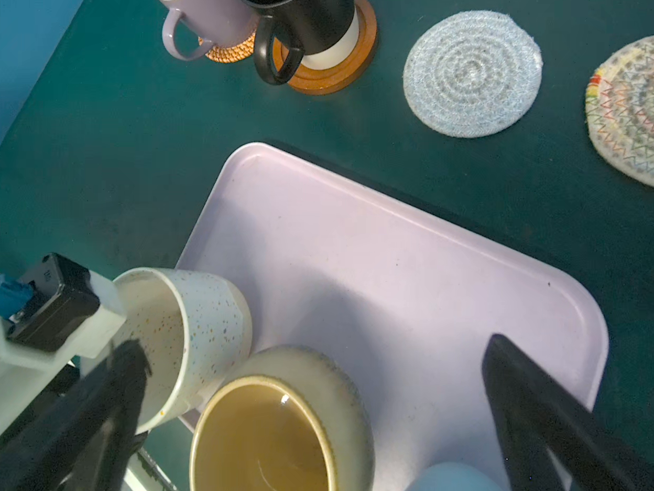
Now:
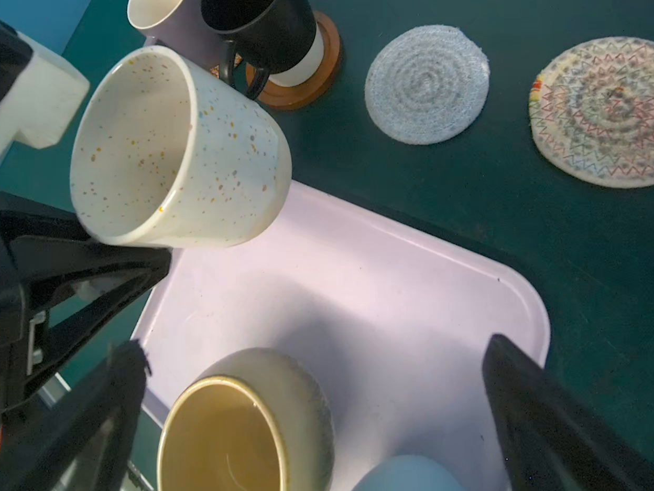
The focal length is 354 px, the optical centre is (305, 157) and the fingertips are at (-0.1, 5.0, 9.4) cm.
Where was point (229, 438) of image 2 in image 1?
[259, 440]
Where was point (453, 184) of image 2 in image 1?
[499, 181]
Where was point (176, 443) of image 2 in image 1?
[207, 446]
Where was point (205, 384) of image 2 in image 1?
[241, 384]
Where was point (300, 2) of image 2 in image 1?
out of view
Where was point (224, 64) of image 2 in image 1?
[260, 42]
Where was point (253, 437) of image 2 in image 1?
[286, 440]
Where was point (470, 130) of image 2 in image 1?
[519, 125]
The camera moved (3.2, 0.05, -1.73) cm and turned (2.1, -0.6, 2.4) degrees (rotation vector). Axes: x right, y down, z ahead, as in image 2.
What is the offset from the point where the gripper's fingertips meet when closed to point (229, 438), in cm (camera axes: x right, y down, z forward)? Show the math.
Same point in image 1: (259, 440)
Lens distortion: small
Corrected for the turn = (259, 440) rotated by (-2.1, 0.6, -2.4) degrees = (274, 463)
Disparity in x = 274 - 229 = 45 px
Pixels from centre = 274 - 305 = -31 px
Depth = (focal length * move right - pixels from centre * move ahead) / disparity = (354 * 3.2 - (-31) * (-1.73)) / 45 = (1132.8 - 53.63) / 45 = 1079.17 / 45 = 24.0 cm
Right of the camera ~ -5.1 cm
Down from the camera ~ 17.9 cm
From the fingertips = (right, down, depth) - fingertips = (-5.1, 17.9, 24.0) - (-0.1, 5.0, 9.4) = (-5.0, 12.9, 14.6) cm
Is that point where the fingertips would close? no
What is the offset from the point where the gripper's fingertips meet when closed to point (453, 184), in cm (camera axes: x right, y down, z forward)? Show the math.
Same point in image 1: (499, 181)
Lens distortion: small
Corrected for the turn = (499, 181) rotated by (-2.1, 0.6, -2.4) degrees = (506, 186)
Disparity in x = 506 - 453 = 53 px
Pixels from centre = 506 - 305 = 201 px
Depth = (focal length * move right - pixels from centre * move ahead) / disparity = (354 * 3.2 - 201 * (-1.73)) / 53 = (1132.8 - (-347.73)) / 53 = 1480.53 / 53 = 27.9 cm
Right of the camera = (x - centre x) * depth / focal length = (453 - 305) * 27.9 / 354 = 11.7 cm
Down from the camera = (y - centre y) * depth / focal length = (184 - 157) * 27.9 / 354 = 2.1 cm
From the fingertips = (right, down, depth) - fingertips = (11.7, 2.1, 27.9) - (-0.1, 5.0, 9.4) = (11.8, -2.9, 18.5) cm
Is that point where the fingertips would close? no
